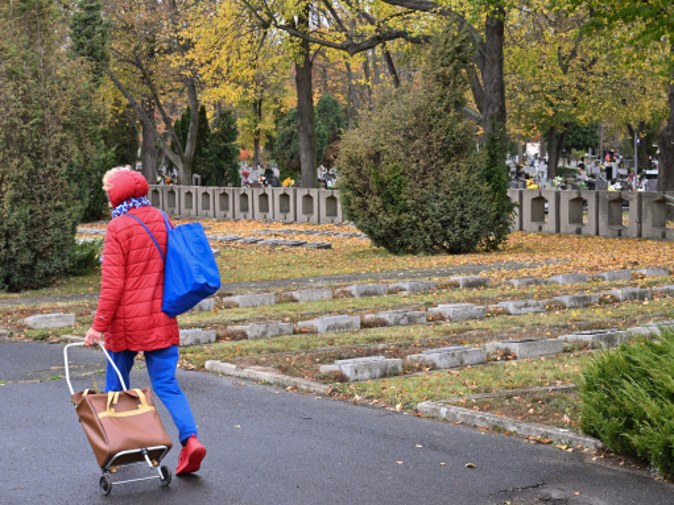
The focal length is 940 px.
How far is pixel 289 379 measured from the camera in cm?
825

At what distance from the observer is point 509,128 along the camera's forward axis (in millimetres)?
55530

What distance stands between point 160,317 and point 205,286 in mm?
353

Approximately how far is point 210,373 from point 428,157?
1204 centimetres

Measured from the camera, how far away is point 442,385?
26.1 ft

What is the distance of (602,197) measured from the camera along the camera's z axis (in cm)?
2618

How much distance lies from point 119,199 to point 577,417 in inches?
136

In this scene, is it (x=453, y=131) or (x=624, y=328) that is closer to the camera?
(x=624, y=328)

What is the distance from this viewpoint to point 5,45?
15.1 m

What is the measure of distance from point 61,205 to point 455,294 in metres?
6.68

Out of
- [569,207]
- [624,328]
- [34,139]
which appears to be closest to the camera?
[624,328]

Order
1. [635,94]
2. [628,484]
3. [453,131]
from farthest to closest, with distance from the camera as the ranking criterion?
[635,94]
[453,131]
[628,484]

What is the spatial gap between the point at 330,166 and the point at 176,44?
25.6 m

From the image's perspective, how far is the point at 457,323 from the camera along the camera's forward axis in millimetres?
11374

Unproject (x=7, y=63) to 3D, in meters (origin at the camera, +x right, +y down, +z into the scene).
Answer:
(-5.34, -3.06, 15.01)

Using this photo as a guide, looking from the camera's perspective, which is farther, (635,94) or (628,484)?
(635,94)

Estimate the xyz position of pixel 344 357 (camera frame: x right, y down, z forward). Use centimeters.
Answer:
(8, 104, 925)

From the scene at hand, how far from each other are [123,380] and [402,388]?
2.84 meters

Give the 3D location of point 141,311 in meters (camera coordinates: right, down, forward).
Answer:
(-1.17, 0.36, 5.58)

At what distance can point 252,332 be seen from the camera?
10.7 meters

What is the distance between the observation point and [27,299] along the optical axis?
14314mm

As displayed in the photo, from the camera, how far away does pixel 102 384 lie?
832 cm

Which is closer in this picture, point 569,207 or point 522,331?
point 522,331
